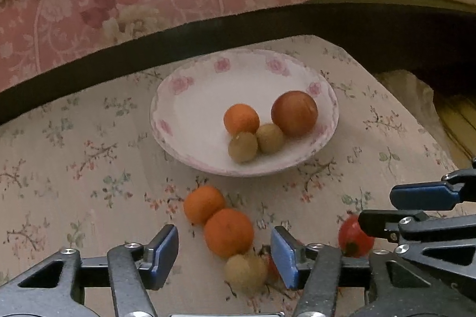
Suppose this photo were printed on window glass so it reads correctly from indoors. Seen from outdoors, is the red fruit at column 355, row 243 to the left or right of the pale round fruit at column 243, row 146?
Left
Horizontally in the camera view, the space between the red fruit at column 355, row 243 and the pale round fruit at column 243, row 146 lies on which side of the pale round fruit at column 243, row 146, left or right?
Right
